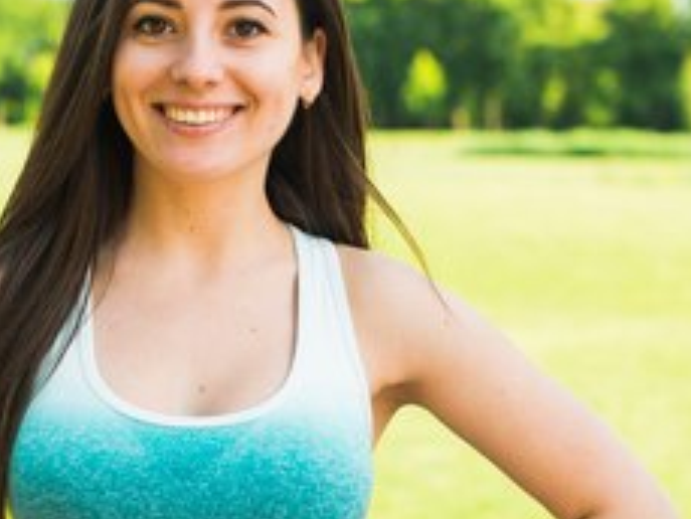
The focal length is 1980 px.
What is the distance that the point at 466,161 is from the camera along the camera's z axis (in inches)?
1958

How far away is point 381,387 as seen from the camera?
2277 millimetres

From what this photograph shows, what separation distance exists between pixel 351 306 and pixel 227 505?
0.33 meters

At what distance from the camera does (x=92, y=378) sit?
210cm

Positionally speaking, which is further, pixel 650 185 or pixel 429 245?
pixel 650 185

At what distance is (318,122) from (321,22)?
145 millimetres

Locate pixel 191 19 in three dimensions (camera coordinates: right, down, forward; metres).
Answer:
(-0.17, -0.27, 2.23)

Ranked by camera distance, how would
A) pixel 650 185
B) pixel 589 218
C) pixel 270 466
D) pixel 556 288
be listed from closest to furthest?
pixel 270 466 → pixel 556 288 → pixel 589 218 → pixel 650 185

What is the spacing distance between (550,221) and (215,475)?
1124 inches

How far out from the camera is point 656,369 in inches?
670

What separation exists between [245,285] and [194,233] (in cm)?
10

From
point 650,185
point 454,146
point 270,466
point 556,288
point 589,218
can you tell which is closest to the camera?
point 270,466

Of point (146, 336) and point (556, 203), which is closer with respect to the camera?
point (146, 336)

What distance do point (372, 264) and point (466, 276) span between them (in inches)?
897

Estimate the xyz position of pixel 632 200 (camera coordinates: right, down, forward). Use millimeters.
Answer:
(5196, -1064, 36159)

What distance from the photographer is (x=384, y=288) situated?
2255 millimetres

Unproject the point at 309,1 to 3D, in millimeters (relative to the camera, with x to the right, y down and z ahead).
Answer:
(-43, -303, 2346)

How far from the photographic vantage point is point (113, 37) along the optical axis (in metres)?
2.24

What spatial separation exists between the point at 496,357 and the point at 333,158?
1.16ft

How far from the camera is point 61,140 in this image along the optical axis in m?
2.31

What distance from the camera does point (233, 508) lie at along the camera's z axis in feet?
6.64

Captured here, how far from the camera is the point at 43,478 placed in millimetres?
2045

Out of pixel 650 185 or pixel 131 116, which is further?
pixel 650 185
